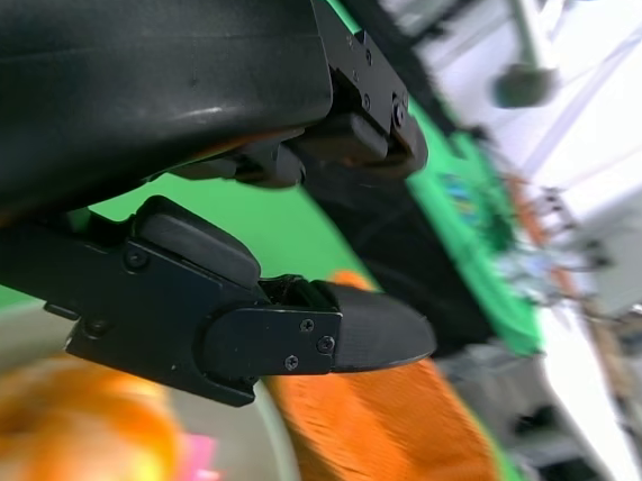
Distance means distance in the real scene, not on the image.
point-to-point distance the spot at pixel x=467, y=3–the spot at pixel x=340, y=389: 50.5 in.
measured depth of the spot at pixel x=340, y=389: 17.9 in.
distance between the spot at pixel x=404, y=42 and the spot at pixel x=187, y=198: 35.7 in.
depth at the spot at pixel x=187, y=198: 17.0 in.
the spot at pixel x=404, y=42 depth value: 44.2 in.
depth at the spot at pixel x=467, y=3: 50.9 in.
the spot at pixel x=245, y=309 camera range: 3.2 in.
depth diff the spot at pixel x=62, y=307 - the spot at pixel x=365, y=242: -32.7 in.
